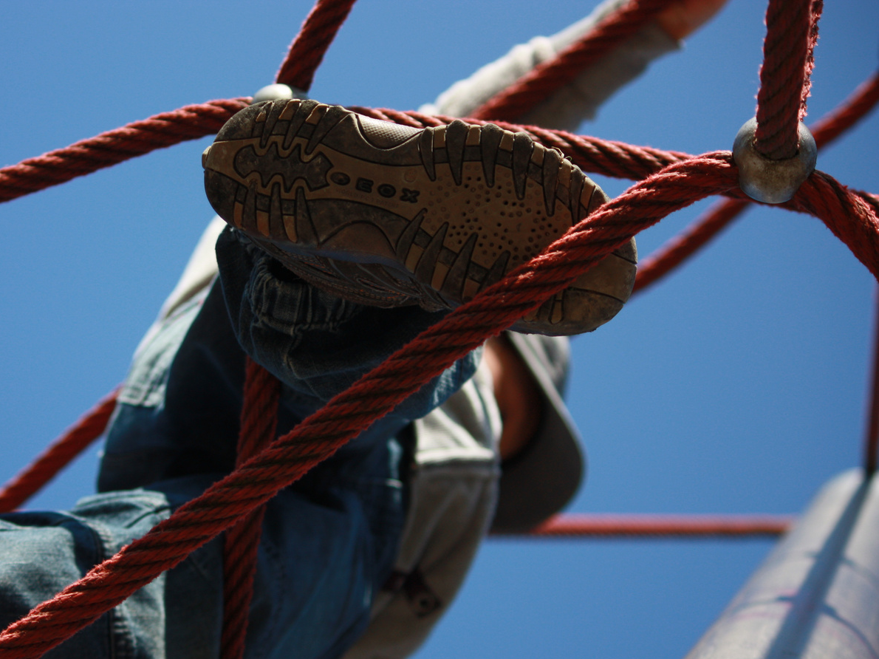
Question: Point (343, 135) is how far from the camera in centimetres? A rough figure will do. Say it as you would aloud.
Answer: Sixty-seven centimetres

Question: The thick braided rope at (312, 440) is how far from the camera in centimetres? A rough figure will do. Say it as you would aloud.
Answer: Sixty-eight centimetres

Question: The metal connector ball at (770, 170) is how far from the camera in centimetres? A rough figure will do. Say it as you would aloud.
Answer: Sixty-seven centimetres

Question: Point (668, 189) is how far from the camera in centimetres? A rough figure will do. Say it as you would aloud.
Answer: Sixty-six centimetres

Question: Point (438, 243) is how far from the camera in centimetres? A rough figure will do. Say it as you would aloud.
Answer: Sixty-seven centimetres

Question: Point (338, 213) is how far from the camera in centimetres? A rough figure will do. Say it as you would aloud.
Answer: Sixty-seven centimetres

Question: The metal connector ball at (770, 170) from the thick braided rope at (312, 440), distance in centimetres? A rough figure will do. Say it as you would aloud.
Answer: Twenty-four centimetres

